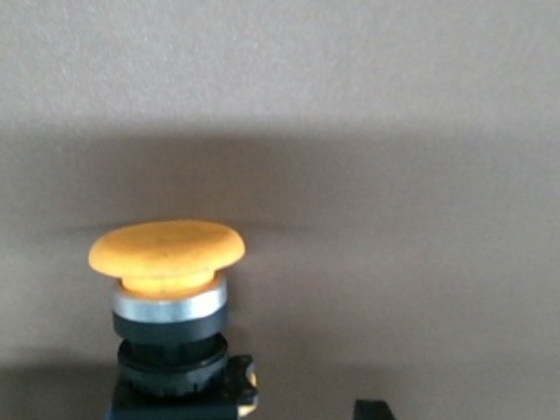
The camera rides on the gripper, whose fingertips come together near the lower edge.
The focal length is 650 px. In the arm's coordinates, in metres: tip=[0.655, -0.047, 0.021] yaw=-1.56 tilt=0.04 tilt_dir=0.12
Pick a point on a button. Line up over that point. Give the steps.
Button: pixel (169, 382)
Spot straight below the gripper: (168, 415)
Gap right in the picture: about 0.001 m
Gap up in the picture: about 0.011 m
Picture right, in the arm's axes = (cos(yaw), sin(yaw)) = (cos(-1.56), sin(-1.56)) = (0.011, -1.000)
Picture up, in the arm's axes = (-sin(yaw), cos(yaw)) = (1.000, 0.011)
Move = gap right * picture right + gap up * picture up = 0.001 * (0.011, -1.000) + 0.011 * (1.000, 0.011) = (0.011, -0.001) m
New position = tip + move = (0.655, -0.047) + (0.011, -0.001) = (0.666, -0.048) m
Length of the move = sqrt(0.011^2 + (-0.001)^2) = 0.011 m
Lined up to begin with (within 0.02 m)? 0.011 < 0.02, so yes
